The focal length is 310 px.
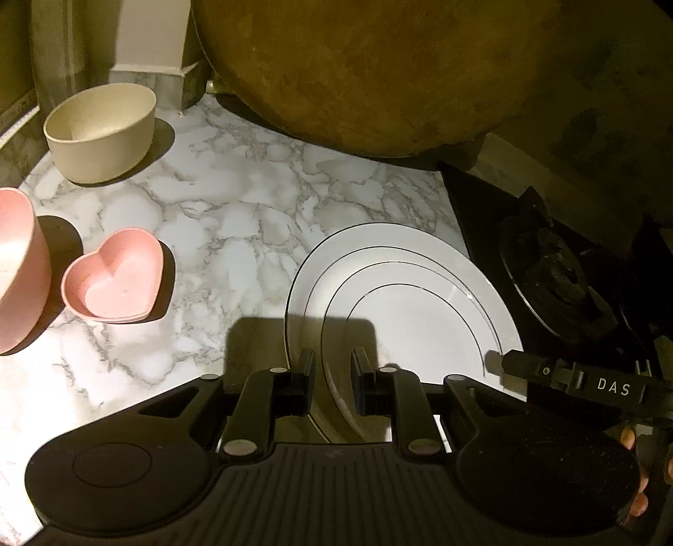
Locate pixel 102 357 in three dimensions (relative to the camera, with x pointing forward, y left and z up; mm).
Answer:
(155, 146, -48)

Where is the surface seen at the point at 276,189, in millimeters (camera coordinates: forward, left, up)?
(285, 54, 86)

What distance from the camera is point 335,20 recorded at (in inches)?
8.55

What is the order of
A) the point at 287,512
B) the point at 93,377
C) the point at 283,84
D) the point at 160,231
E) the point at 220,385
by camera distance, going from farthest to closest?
the point at 283,84 → the point at 160,231 → the point at 93,377 → the point at 220,385 → the point at 287,512

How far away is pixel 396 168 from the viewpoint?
0.382 meters

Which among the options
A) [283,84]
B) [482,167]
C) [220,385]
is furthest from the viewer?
[482,167]

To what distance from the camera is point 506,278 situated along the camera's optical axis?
326mm

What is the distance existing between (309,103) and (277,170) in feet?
0.276

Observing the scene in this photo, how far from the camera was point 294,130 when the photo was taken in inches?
12.94

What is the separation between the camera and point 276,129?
343 millimetres

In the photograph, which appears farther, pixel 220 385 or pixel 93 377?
pixel 93 377

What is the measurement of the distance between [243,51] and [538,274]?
41.1 cm

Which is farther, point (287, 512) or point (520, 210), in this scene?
point (520, 210)

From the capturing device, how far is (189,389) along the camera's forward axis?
0.084 metres

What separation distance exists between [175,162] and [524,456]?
0.324 meters

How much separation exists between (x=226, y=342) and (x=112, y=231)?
0.430ft

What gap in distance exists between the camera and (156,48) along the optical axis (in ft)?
0.769

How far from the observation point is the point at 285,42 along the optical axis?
0.236 m

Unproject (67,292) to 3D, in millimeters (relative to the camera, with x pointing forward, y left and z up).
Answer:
(148, 169, -7)

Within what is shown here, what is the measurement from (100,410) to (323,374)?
142 millimetres

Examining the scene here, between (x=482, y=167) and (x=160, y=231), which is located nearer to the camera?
(x=160, y=231)

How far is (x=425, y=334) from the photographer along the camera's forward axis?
9.28 inches

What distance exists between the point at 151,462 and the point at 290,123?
0.347m
